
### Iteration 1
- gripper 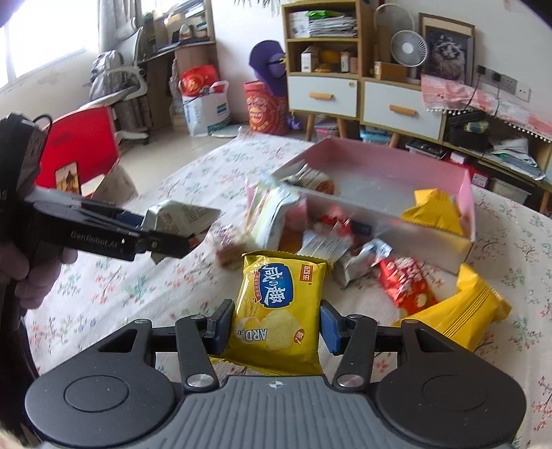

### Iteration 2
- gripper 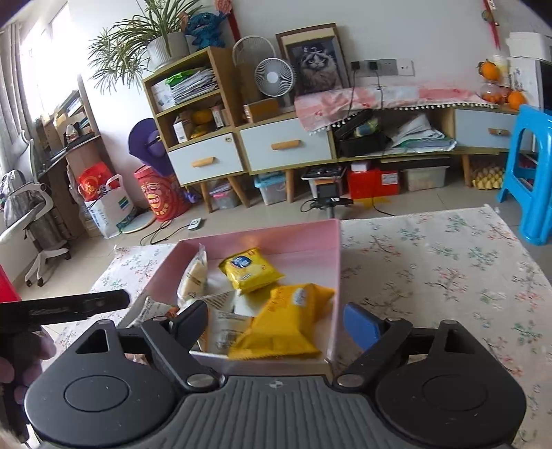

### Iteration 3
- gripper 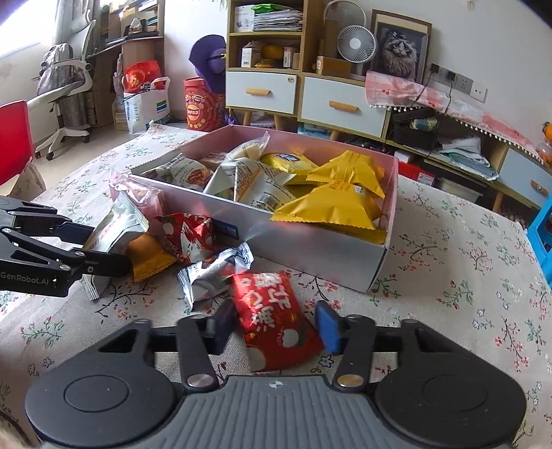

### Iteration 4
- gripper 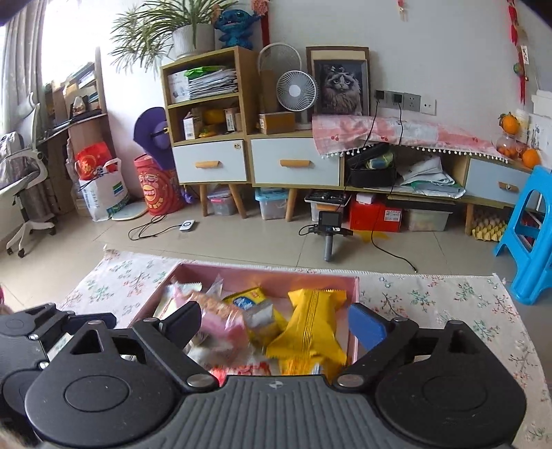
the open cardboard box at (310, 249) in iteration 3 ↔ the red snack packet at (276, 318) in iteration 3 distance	6.2 centimetres
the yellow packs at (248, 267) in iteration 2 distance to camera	32.1 centimetres
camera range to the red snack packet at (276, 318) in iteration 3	13.9 centimetres
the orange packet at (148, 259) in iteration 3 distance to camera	19.2 centimetres
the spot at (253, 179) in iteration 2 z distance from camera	124.8 centimetres
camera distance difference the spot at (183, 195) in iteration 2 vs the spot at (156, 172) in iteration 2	19.2 centimetres
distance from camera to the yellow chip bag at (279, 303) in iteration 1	12.5 centimetres
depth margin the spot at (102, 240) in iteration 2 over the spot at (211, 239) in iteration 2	120.0 centimetres
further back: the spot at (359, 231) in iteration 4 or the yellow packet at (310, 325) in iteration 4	the spot at (359, 231) in iteration 4
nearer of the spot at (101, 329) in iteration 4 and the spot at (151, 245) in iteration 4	the spot at (101, 329) in iteration 4
